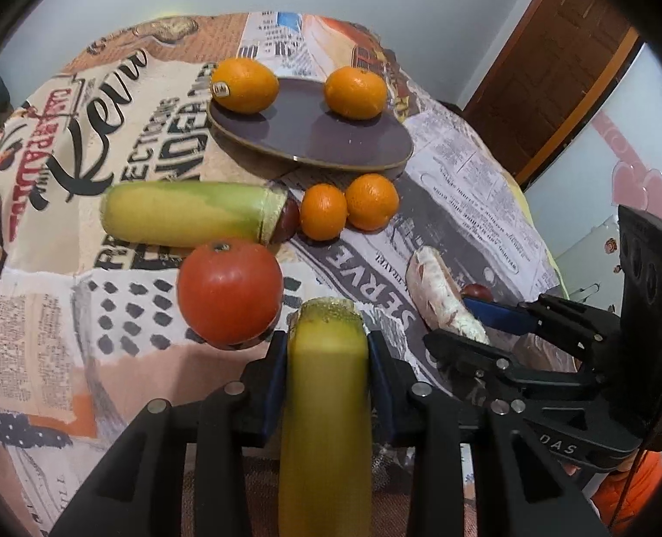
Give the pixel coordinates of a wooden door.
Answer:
(546, 70)

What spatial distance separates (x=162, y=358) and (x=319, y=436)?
0.268 ft

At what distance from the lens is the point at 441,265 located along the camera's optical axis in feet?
0.512

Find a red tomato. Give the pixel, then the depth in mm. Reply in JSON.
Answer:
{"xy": [230, 291], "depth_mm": 98}

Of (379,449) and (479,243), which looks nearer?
(379,449)

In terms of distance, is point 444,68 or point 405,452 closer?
point 405,452

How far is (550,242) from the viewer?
969 millimetres

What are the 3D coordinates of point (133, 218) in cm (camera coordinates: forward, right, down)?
(11.3, -10.6, -2.8)

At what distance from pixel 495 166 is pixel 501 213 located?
11.4 cm

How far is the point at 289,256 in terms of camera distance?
15.6 cm

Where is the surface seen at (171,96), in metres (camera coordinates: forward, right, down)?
(0.208, -0.176, -0.191)

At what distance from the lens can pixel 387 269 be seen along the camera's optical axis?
6.58 inches

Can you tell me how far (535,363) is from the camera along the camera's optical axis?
6.76 inches

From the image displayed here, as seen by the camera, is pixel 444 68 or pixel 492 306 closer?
pixel 492 306

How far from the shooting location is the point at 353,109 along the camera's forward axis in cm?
23.3

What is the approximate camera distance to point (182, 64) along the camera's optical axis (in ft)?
0.805

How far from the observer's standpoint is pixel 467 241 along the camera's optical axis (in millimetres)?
211

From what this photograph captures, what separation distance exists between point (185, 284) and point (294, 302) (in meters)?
0.060

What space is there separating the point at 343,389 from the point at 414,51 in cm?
187.9
